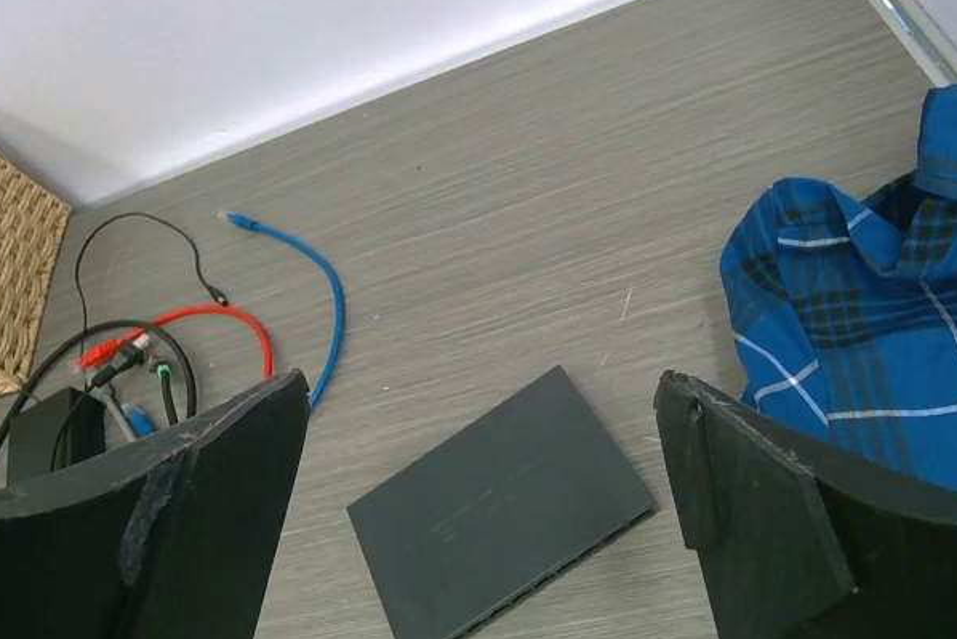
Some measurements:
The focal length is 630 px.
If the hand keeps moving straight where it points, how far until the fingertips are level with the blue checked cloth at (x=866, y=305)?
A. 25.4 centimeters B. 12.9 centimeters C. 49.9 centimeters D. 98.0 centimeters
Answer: B
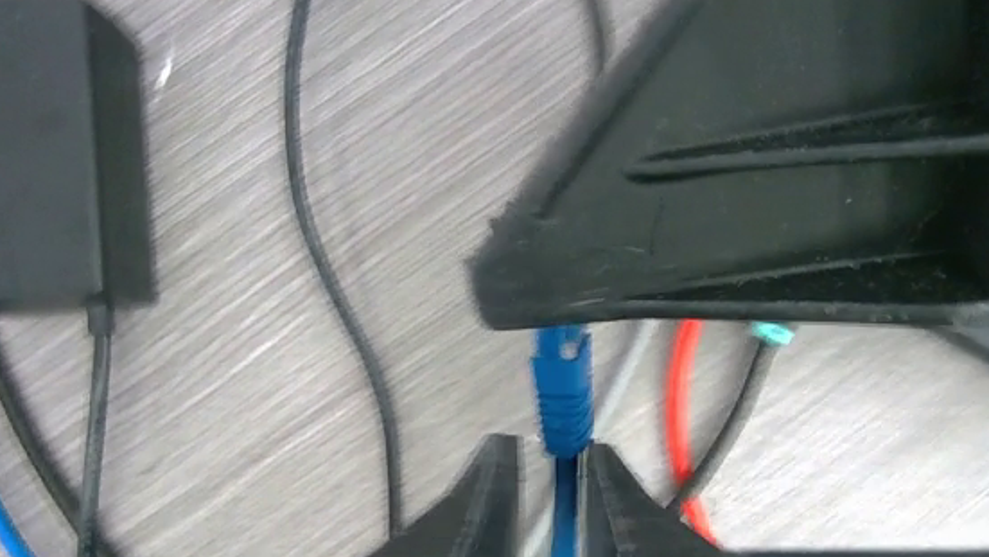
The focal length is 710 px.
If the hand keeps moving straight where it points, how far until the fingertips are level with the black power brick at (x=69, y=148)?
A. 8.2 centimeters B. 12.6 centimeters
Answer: B
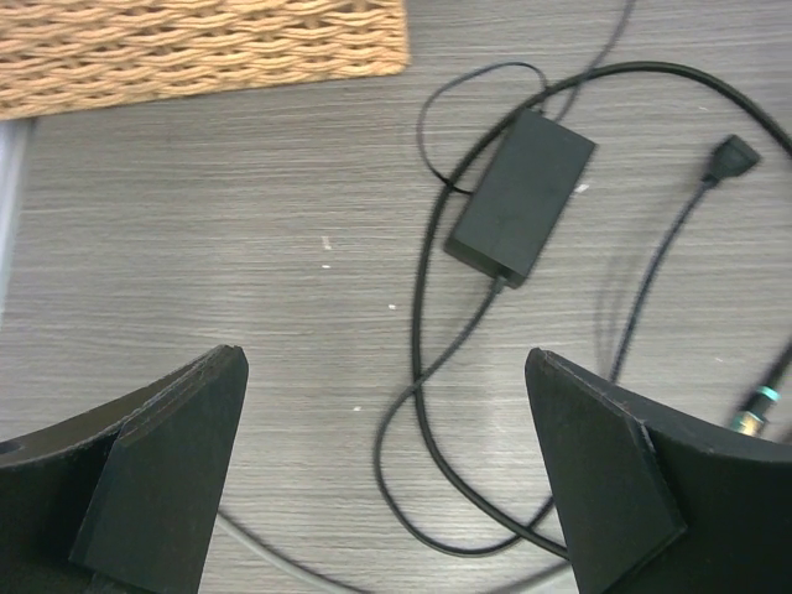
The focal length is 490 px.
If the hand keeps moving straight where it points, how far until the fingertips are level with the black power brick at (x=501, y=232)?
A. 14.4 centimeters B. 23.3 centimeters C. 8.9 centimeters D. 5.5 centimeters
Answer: A
